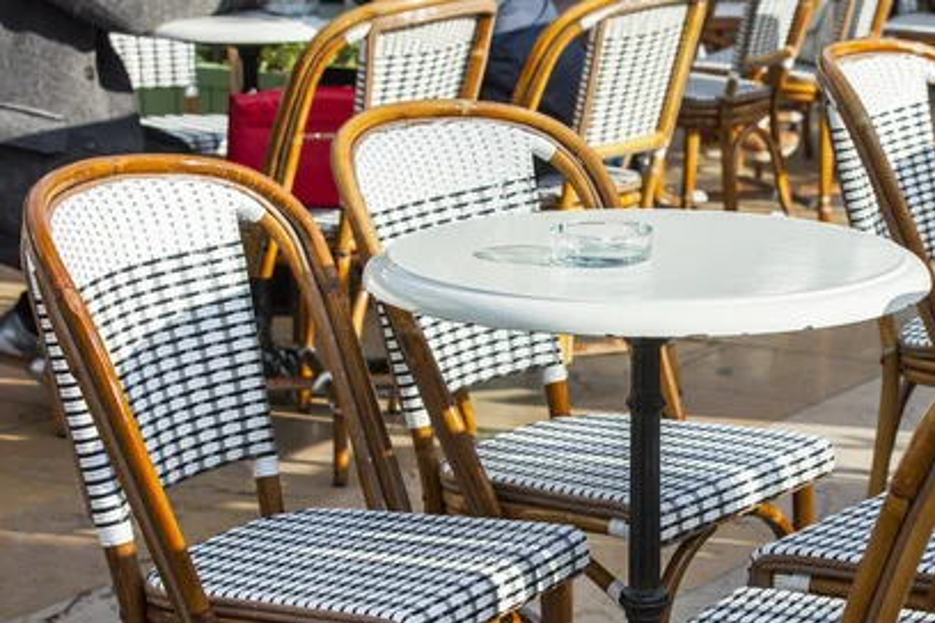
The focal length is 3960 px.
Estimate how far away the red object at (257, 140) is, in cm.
862.1
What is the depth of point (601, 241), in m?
4.905
